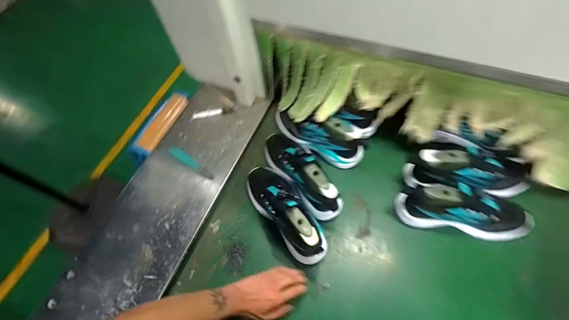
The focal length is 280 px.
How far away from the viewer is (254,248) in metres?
0.658

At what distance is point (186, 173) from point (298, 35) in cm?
43.8

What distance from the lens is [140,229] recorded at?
665mm

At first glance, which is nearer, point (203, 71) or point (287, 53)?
point (287, 53)

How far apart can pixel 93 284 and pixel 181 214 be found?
218mm

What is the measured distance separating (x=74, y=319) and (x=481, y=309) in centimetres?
80.7

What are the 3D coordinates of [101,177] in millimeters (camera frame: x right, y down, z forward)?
(-1019, 99, 1573)

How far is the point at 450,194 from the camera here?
0.563m

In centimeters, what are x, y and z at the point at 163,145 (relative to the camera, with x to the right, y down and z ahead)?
(-33.4, -4.0, 78.1)

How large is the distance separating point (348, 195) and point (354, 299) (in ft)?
0.775

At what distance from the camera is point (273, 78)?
75.2cm

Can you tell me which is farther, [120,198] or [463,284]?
[120,198]

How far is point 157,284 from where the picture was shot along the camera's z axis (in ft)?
1.961

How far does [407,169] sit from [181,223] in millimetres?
558

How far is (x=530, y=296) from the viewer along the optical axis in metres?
0.561

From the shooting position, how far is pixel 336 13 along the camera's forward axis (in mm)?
590

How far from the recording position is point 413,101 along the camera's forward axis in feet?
2.022

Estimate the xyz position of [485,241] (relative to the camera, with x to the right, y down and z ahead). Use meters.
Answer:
(0.450, 0.182, 0.633)

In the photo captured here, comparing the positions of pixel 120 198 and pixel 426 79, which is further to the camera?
pixel 120 198

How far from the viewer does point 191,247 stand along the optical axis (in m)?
0.654

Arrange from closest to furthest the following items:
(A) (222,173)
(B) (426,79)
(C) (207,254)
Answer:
1. (B) (426,79)
2. (C) (207,254)
3. (A) (222,173)

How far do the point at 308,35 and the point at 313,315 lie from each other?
59.0cm

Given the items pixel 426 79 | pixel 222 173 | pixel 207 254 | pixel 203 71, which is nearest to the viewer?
pixel 426 79
